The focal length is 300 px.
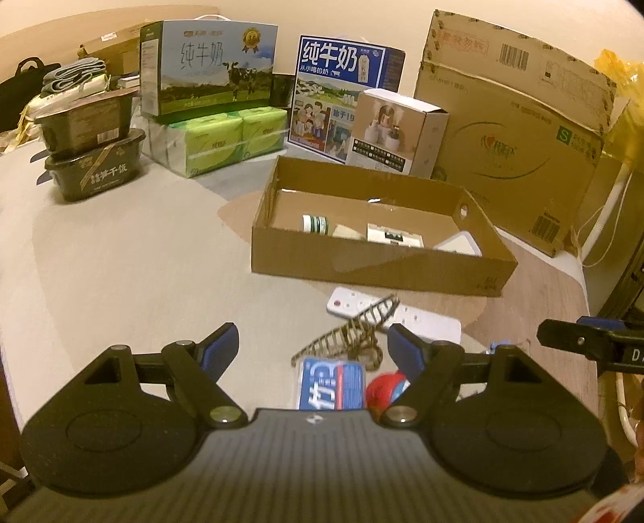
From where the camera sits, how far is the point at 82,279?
283mm

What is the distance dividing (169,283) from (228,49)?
0.458 metres

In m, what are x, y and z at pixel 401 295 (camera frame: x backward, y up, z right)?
(-0.346, -0.048, 0.104)

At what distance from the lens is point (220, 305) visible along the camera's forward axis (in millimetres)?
297

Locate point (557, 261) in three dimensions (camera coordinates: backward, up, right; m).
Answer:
(-0.471, -0.013, 0.504)

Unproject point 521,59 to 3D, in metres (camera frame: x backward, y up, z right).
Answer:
(-0.358, 0.355, 0.377)

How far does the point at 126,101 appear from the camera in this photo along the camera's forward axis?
39.3 cm

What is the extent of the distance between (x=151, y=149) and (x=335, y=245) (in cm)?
48.8

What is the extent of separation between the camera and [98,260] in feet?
1.025

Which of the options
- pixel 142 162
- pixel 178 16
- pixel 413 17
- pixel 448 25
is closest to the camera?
pixel 448 25

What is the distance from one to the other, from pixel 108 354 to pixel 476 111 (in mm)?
615

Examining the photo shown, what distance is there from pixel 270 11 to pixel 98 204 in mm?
1429

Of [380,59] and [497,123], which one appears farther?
[380,59]

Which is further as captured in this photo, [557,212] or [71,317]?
[557,212]

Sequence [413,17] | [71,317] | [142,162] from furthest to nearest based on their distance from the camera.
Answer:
1. [413,17]
2. [142,162]
3. [71,317]

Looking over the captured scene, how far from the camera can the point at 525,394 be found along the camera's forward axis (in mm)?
57

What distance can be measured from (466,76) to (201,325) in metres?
0.592

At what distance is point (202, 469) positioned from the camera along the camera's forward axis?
0.042m

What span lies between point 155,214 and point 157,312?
19.4 centimetres

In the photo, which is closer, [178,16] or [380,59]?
[380,59]

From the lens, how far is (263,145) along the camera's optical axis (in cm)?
61.0

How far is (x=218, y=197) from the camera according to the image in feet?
1.522

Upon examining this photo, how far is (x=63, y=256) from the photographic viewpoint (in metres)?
0.303
